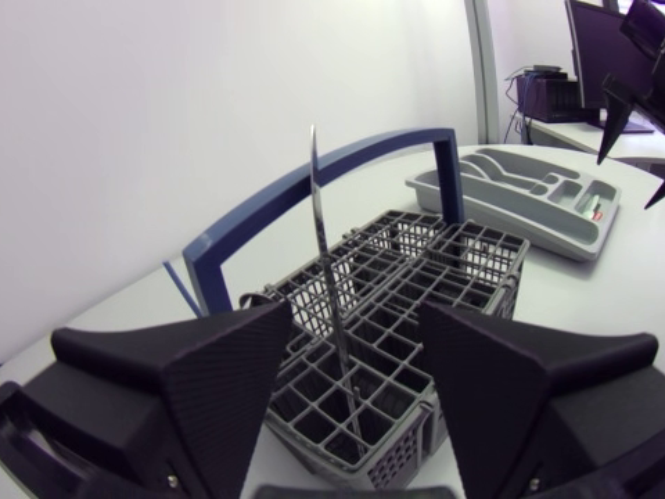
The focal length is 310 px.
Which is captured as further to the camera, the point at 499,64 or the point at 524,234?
the point at 499,64

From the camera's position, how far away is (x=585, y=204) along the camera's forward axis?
425 millimetres

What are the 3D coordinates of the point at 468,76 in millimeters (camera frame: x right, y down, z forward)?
(586, -743, 1119)

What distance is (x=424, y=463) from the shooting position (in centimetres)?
19.6

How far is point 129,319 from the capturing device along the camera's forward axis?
434 mm

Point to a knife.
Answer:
[323,251]

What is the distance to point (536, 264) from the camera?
1.181 feet

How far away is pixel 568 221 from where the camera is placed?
37.9 centimetres

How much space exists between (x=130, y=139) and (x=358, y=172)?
1.878ft

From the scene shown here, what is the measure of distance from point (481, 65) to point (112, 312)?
1.127 meters

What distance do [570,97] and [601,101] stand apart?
0.616 feet

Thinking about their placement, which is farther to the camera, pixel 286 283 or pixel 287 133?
pixel 287 133

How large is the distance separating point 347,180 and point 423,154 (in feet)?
0.880

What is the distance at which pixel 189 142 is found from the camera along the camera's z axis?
561 millimetres

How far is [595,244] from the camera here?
308 mm

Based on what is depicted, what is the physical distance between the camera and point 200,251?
112 mm

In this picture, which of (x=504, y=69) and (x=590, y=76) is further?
(x=504, y=69)

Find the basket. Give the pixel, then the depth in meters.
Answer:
[509,290], 0.184 meters

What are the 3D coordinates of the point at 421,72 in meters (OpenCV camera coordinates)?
(0.303, -0.607, 0.928)
